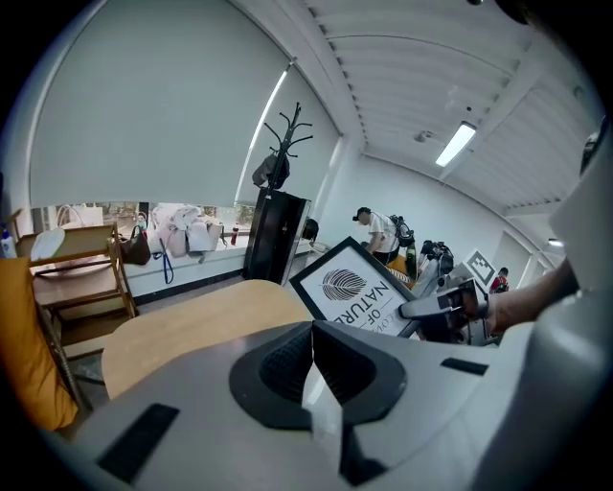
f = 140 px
Input: Now find how far the tabletop located at <191, 322> is from the spot at <320, 305>. (in m)
Output: 0.61
Input: Need depth of the tabletop located at <191, 322> from the camera. (in m)
Output: 0.47
Input: Camera-to-spot at <297, 134> range, in m?
Output: 1.57
Input: What distance is there between the spot at <437, 195> and the spot at <428, 160>, in m?
Output: 0.83
Input: What's the z-distance of the spot at <428, 160> from the camera, in m?
Output: 2.30
